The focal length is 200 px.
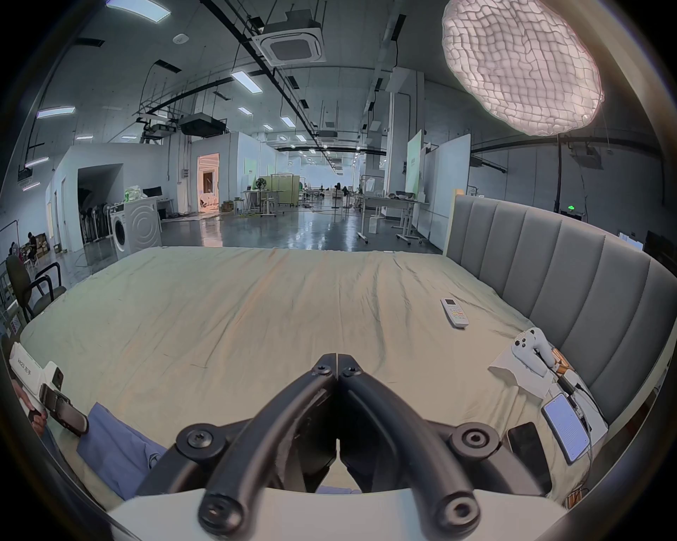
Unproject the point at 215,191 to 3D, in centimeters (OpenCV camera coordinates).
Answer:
(-455.7, -291.8, 613.2)

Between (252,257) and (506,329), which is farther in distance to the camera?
(252,257)

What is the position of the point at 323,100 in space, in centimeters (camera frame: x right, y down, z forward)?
(-55.7, -624.4, 559.9)

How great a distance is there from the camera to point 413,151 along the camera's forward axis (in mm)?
3508

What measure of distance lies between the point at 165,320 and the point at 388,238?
3.559 meters

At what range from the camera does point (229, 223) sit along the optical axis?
4.496 metres

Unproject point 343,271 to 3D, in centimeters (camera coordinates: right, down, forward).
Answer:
(1.7, 0.1, 76.7)

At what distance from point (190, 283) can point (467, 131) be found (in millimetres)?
9065

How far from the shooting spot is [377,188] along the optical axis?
651.8 cm

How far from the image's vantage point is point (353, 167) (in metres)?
6.474

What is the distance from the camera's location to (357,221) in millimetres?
4936

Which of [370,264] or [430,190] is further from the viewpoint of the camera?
[430,190]

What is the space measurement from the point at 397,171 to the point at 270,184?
166.12 inches

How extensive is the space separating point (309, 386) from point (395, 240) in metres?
3.566

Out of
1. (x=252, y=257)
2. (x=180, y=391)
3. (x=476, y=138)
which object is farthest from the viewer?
(x=476, y=138)

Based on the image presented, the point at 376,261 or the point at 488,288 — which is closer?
the point at 488,288

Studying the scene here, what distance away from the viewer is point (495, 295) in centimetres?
59.2

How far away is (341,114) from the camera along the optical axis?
242.27 inches

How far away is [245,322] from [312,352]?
187 mm

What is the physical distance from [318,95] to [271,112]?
1805 millimetres

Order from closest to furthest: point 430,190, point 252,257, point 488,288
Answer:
point 488,288, point 252,257, point 430,190

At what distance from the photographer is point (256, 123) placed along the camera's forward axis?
5.822 m

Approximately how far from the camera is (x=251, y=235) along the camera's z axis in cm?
347.0
